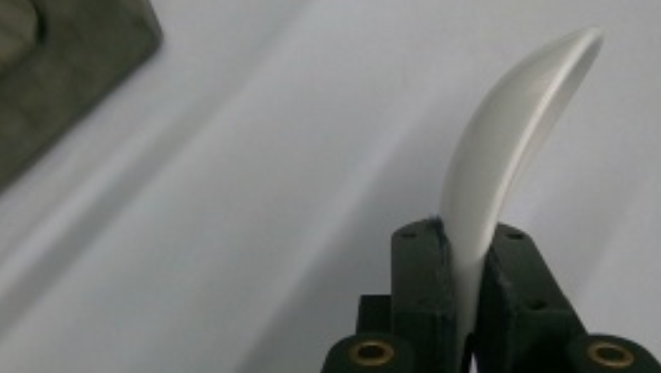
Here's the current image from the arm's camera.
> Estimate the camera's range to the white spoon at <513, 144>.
around 3.9 in
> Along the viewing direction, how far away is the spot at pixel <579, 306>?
around 5.8 in
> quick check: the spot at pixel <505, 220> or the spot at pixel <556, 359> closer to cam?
the spot at pixel <556, 359>
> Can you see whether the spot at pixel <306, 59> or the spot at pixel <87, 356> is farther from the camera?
the spot at pixel <306, 59>
